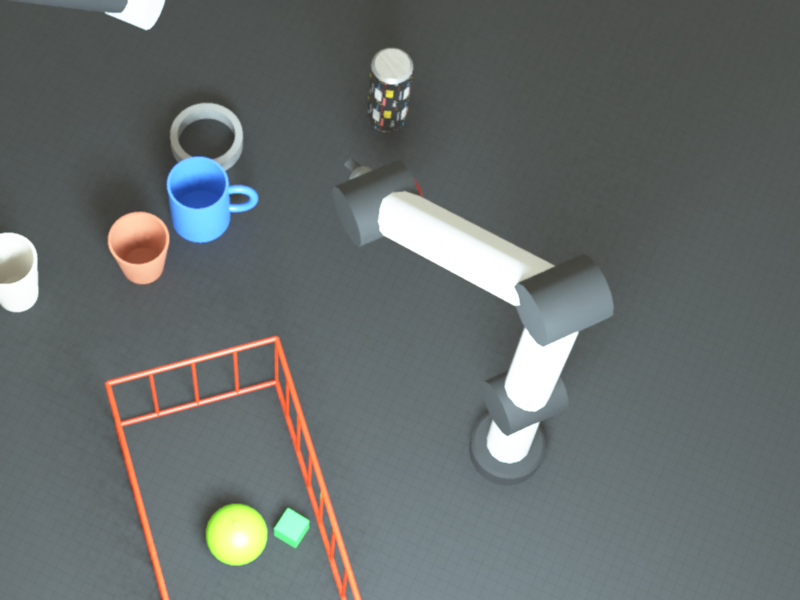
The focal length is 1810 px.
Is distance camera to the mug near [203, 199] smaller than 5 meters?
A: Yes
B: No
A
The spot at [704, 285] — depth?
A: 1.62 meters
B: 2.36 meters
B
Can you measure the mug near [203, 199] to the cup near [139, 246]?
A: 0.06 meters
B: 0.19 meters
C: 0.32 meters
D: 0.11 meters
D
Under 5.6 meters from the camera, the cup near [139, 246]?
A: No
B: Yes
B
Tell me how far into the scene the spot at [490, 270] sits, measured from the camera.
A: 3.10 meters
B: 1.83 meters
B
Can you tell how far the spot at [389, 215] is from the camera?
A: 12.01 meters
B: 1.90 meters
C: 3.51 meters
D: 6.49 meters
B
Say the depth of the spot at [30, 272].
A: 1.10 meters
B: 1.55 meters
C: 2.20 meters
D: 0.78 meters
C
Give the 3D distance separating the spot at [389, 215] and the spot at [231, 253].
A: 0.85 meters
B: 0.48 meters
B
